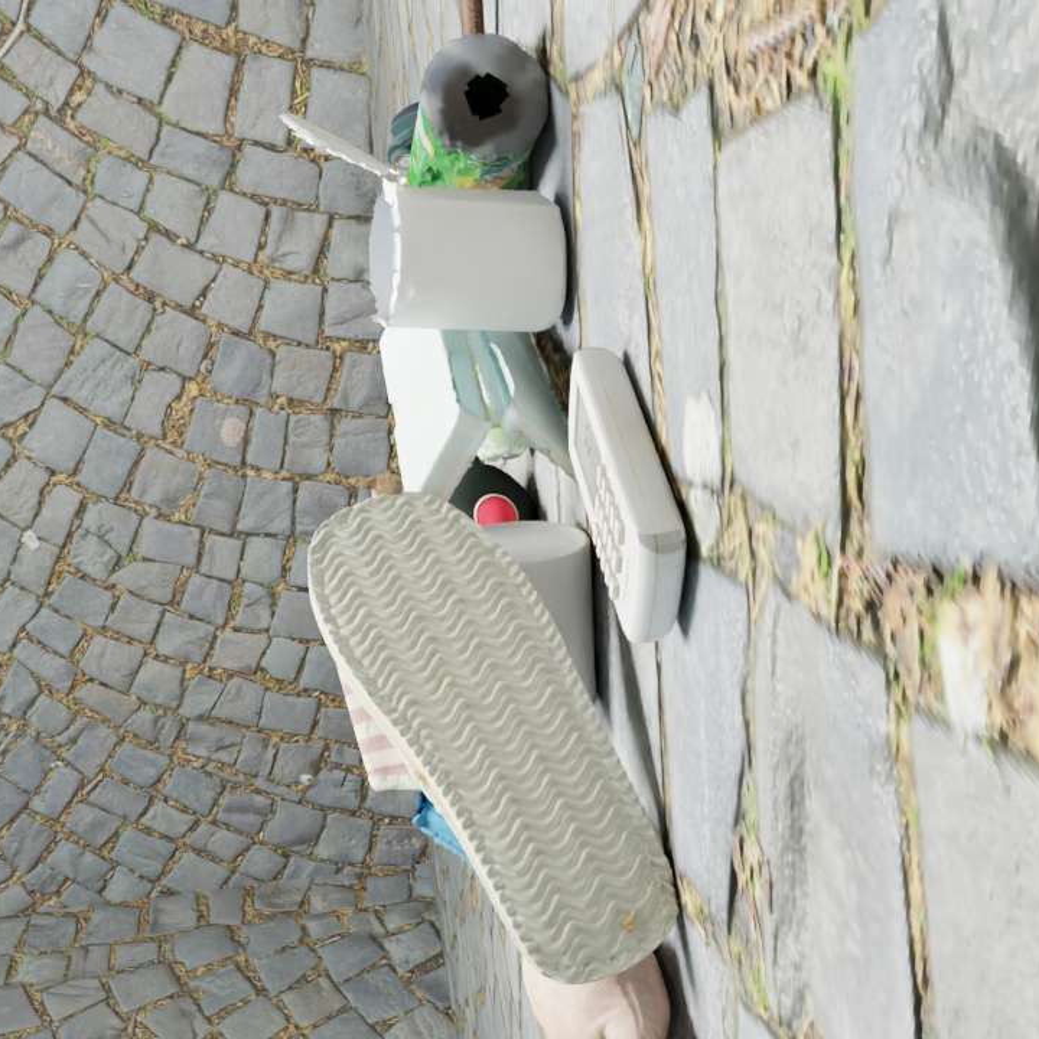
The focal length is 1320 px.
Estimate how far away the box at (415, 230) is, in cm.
70.3
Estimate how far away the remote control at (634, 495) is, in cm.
57.1
